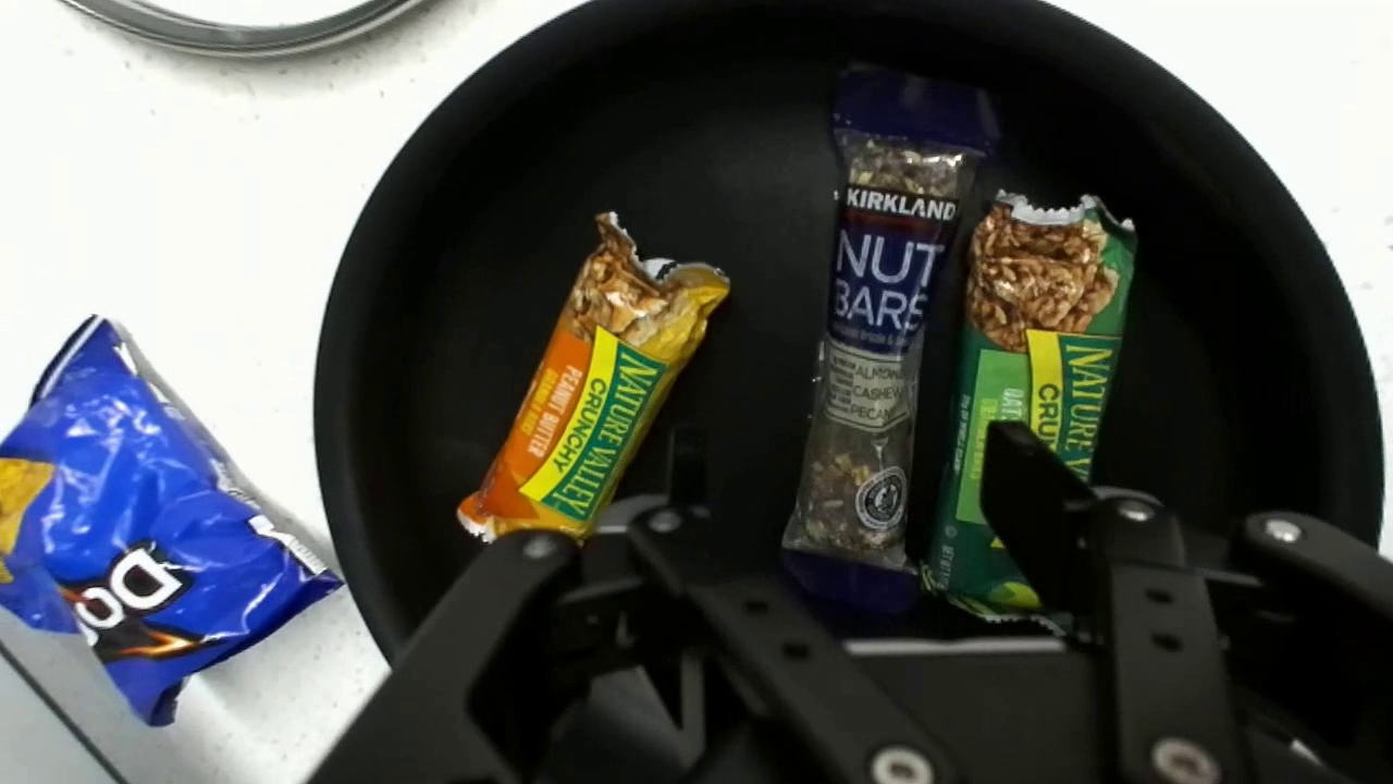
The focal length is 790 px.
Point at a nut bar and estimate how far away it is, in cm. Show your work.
Location: (640, 303)
Endpoints: (537, 370), (647, 429)
Apparent size = sqrt((647 - 537)^2 + (429 - 370)^2) = 125 px
True size: about 4.0 cm
Depth = focal length * true size / apparent size = 790 * 4.0 / 125 = 25.3 cm
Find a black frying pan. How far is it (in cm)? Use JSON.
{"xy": [645, 112], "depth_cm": 23.4}
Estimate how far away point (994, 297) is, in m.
0.218
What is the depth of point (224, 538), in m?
0.298
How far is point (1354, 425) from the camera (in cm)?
17.6
